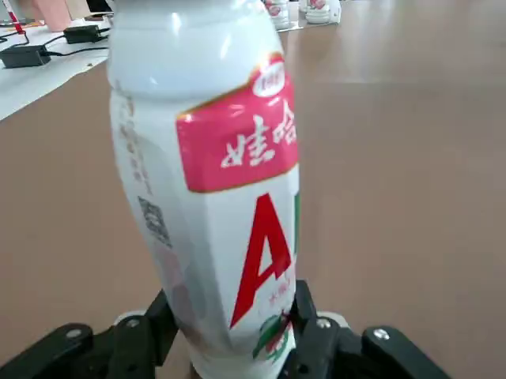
the bottle at pixel (202, 120) in-plane gripper correction: Left: 0 centimeters and up: 8 centimeters
